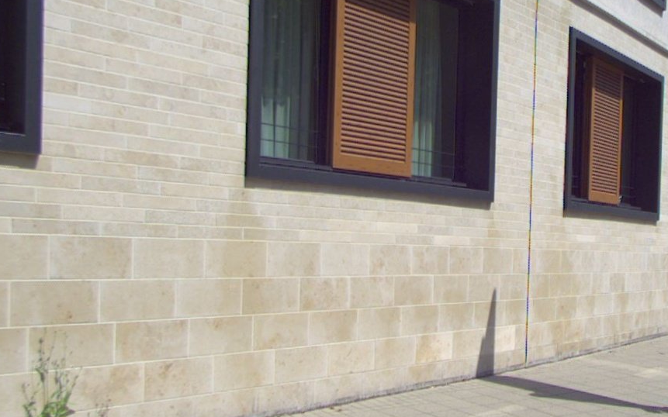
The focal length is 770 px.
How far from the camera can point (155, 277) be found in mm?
5373

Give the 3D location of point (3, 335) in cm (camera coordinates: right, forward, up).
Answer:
(-193, 475, -73)

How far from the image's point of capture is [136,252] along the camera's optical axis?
17.4 ft

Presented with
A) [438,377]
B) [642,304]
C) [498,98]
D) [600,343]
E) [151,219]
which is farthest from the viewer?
[642,304]

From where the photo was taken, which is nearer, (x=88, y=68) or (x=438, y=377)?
(x=88, y=68)

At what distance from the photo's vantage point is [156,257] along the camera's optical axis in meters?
5.38

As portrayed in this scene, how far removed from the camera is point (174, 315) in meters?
5.44

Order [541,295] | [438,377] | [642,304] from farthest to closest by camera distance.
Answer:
[642,304] → [541,295] → [438,377]

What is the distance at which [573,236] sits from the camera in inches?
354

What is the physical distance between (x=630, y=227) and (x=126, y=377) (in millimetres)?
7453

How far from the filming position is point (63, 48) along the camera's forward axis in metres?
5.03

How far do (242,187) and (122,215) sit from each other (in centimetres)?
94

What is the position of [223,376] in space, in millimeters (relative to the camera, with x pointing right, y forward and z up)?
(-791, 5667, -1180)

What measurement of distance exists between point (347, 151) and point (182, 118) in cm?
170

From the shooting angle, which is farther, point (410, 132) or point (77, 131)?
point (410, 132)

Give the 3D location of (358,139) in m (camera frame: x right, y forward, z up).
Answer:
(0.23, 6.85, 0.59)

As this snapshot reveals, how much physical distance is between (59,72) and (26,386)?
1.84m

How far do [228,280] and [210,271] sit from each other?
16 centimetres

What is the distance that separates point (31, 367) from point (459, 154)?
4681 millimetres

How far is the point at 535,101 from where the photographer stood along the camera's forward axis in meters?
8.36

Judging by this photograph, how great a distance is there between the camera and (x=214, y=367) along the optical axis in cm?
563

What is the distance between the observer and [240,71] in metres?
5.83

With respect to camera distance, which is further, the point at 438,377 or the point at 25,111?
the point at 438,377
